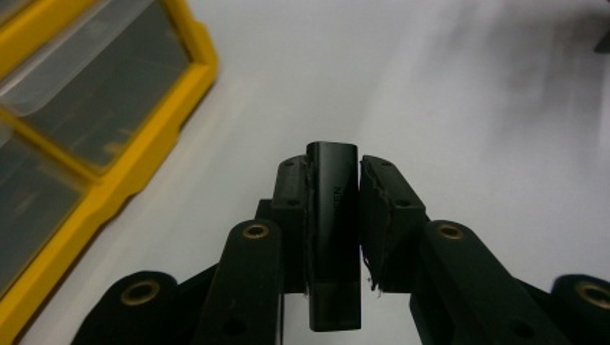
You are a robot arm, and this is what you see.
What depth would a depth sensor at the camera report for the narrow black rectangular block located at 331,216 (cm)? Round it. Format: JSON
Answer:
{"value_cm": 9}
farther from camera: the spot at 583,120 or the spot at 374,204? Format: JSON
Answer:
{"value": "spot at 583,120"}
Which one is closer to the lens, the spot at 397,183 or the spot at 533,117, in this image? Format: JSON
Answer:
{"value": "spot at 397,183"}
Can you tell how far the spot at 583,56 is from the camera (cm)? Round it. Format: JSON
Answer:
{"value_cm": 25}
How far does the spot at 504,55 lie from the point of view of this shot (cm)? Round it. Format: JSON
Answer:
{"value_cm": 26}
So is the spot at 269,183 further from the camera than 40 centimetres, would you say? Format: JSON
Answer:
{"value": false}
